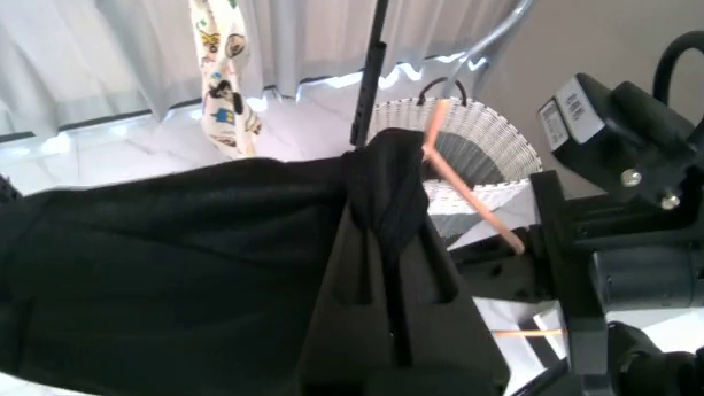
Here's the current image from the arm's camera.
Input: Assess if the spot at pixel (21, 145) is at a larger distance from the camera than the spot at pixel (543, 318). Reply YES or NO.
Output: YES
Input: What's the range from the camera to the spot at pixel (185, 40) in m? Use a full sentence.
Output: In this image, the depth of the spot at pixel (185, 40) is roughly 1.27 meters.
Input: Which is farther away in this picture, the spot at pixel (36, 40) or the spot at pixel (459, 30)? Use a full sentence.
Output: Between the spot at pixel (36, 40) and the spot at pixel (459, 30), the one lying at greater depth is the spot at pixel (459, 30).
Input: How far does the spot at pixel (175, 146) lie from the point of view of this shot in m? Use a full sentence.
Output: The camera depth at the spot at pixel (175, 146) is 1.46 meters.
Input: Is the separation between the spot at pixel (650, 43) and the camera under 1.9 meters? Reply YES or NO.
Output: YES
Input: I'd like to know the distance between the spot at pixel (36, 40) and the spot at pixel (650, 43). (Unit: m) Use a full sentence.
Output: Between the spot at pixel (36, 40) and the spot at pixel (650, 43), the distance is 1.92 meters.
